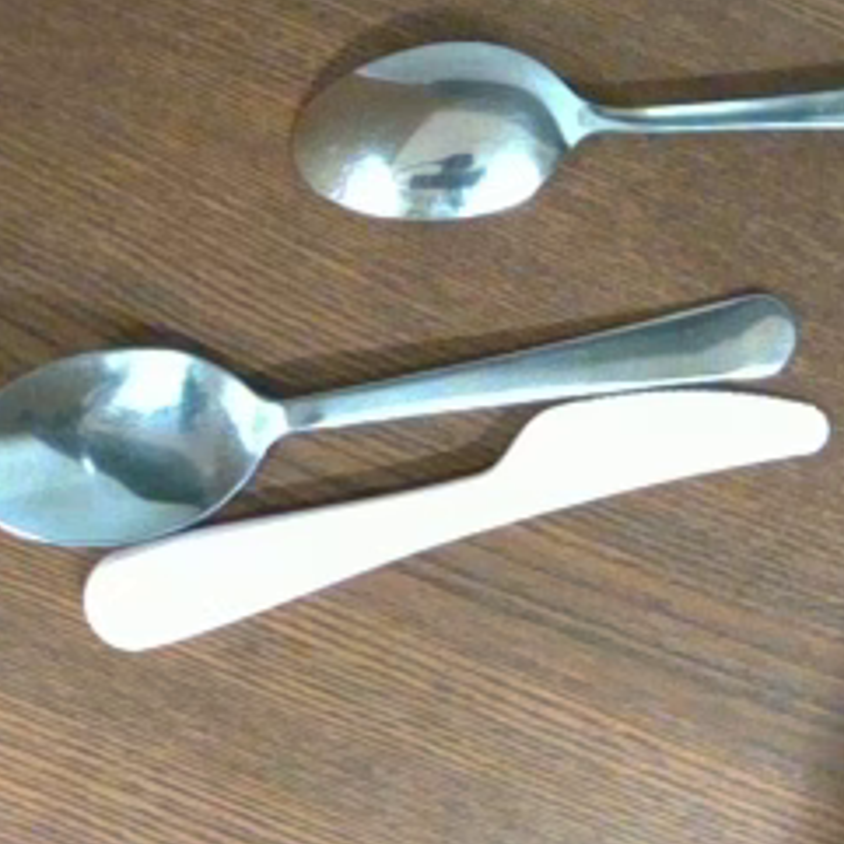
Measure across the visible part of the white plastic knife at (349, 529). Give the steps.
True span ≈ 16.9 cm
Edges: (85, 608), (787, 399)
Span in pixels = √((787 - 85)² + (608 - 399)²) = 732 px
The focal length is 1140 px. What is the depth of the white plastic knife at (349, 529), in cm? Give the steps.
Depth = focal length × true span / span in pixels = 1140 × 16.9 / 732 = 26.3 cm
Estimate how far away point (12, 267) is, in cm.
26.1
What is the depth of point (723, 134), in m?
0.281
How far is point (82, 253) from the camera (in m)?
0.263
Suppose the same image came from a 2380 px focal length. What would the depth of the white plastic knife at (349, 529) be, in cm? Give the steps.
Depth = focal length × true span / span in pixels = 2380 × 16.9 / 732 = 54.9 cm
